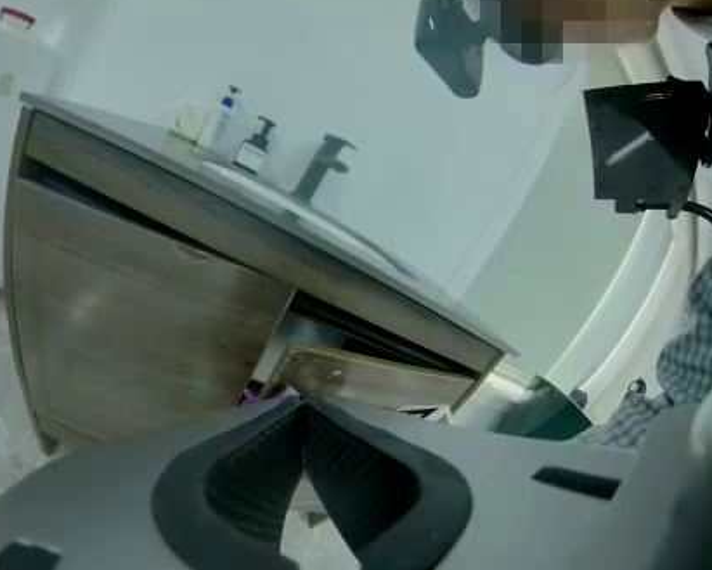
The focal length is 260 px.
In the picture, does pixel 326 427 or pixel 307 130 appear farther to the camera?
pixel 307 130

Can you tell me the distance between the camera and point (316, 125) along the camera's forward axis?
628 millimetres

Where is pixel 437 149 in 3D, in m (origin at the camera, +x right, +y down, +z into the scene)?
(0.263, -0.406, 0.754)

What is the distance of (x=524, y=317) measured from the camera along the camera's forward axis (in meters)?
1.444

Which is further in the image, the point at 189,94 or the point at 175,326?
the point at 189,94

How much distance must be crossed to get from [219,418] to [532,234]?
1457 millimetres

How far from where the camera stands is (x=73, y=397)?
25.8 centimetres

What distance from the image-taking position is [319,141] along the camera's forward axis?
0.647 m

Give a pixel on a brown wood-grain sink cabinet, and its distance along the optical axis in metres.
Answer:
[130, 323], 0.246 metres

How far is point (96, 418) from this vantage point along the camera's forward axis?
0.286m

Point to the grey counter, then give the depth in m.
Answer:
(144, 146), 0.174 m

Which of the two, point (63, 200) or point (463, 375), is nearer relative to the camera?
point (63, 200)

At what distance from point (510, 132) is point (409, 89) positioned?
40.9 centimetres

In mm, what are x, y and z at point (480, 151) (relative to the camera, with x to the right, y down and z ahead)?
(427, -427, 798)

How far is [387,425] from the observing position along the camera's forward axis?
0.298 ft

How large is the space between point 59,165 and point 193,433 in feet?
1.031

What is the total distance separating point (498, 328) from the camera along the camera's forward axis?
140.1 cm

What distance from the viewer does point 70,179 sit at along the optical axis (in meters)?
0.158

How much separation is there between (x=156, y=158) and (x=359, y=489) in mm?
285
